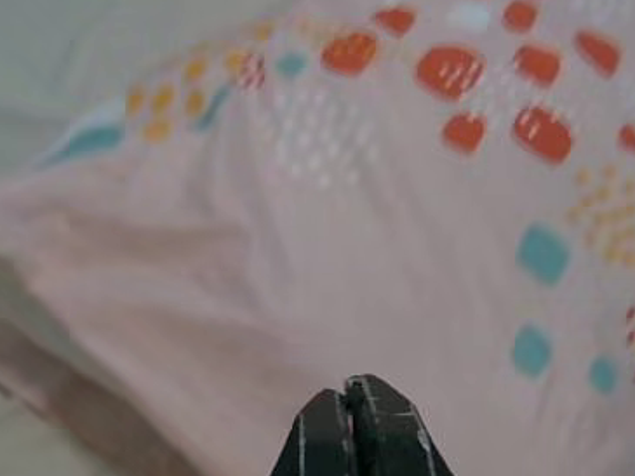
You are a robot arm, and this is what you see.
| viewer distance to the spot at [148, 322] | 30.7 cm |
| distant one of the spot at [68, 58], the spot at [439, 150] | the spot at [68, 58] |
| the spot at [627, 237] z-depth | 35.1 cm |
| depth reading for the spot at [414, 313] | 30.8 cm |
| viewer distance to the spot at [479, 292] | 31.8 cm |
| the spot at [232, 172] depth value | 33.8 cm |
